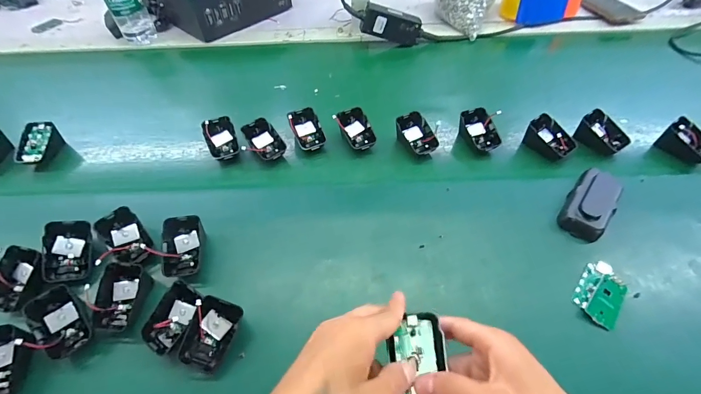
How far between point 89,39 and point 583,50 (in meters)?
1.13

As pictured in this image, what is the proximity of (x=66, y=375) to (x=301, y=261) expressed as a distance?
26.1 cm

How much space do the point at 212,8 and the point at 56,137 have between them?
0.38 m

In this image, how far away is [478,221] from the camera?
455mm

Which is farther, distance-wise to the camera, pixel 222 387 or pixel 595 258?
pixel 595 258

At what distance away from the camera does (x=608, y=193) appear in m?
0.45

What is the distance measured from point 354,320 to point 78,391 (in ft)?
1.04

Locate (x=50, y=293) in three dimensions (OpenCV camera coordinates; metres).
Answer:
(-0.318, 0.103, 0.374)

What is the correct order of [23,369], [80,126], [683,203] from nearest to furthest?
[23,369], [683,203], [80,126]

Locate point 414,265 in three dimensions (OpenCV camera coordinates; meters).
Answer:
(0.076, 0.082, 0.420)

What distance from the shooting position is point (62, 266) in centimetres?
41.1

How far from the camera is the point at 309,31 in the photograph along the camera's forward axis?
77.2cm

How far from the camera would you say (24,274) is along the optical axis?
15.83 inches

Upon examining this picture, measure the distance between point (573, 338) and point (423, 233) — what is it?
0.20m

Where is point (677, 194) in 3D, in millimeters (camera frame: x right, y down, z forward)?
(436, -3, 471)

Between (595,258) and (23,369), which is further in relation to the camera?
(595,258)

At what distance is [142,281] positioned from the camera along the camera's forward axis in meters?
0.39

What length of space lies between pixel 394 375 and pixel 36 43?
100.3 cm

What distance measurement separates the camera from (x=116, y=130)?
59.3 centimetres

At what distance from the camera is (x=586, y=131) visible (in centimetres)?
53.4

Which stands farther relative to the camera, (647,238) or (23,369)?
(647,238)

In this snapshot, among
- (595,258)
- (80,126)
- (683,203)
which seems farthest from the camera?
(80,126)

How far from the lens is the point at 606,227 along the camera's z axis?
0.43m
